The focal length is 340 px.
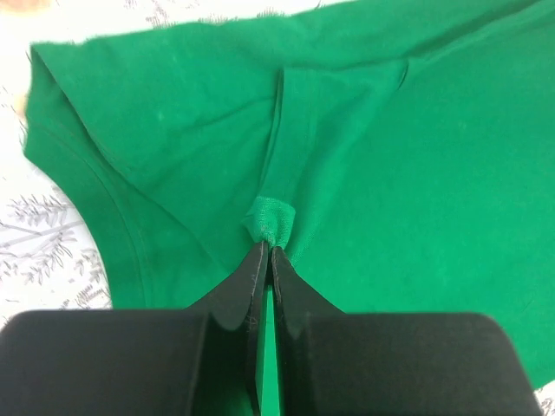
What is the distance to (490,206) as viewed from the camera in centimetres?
29.4

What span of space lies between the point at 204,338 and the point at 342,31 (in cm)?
25.6

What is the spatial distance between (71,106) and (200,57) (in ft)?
0.271

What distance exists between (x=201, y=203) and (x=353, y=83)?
138 millimetres

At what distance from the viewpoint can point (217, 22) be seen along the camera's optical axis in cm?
21.8

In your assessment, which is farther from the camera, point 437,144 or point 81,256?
point 437,144

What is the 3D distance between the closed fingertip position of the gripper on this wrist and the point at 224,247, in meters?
0.084

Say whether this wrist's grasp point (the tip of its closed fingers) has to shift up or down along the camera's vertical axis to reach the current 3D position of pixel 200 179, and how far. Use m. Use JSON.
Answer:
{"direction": "up", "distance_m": 0.038}

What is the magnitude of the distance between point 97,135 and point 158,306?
11.3 cm

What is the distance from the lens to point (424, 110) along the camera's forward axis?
0.266m

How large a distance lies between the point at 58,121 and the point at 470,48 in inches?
12.05

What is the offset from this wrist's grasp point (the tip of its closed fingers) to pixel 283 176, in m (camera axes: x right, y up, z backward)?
(0.010, 0.042, -0.085)

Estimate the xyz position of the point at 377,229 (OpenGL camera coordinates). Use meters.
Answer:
(0.083, -0.014, -0.264)

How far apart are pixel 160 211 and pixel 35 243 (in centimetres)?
7.5

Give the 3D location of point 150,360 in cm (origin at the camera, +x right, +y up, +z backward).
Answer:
(-1.1, -1.3, -3.1)

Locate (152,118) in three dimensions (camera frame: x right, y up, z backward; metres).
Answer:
(-0.073, 0.057, -0.209)

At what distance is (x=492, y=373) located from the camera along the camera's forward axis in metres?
0.030

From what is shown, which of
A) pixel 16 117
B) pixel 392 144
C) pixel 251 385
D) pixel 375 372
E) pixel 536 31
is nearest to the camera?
pixel 375 372

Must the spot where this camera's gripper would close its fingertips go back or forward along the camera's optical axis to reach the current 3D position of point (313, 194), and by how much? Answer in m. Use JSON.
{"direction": "forward", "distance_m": 0.088}

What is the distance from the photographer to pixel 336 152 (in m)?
0.243

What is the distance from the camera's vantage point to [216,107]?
0.723 ft

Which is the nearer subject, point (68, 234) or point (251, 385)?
point (251, 385)

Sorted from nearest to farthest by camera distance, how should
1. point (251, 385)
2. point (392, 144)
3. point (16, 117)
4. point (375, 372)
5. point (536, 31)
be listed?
point (375, 372) → point (251, 385) → point (16, 117) → point (392, 144) → point (536, 31)

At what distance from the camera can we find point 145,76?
0.674 feet

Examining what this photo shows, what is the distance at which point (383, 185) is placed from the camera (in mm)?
262

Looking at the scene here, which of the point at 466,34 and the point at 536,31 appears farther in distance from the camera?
the point at 536,31

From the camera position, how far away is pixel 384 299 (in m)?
0.272
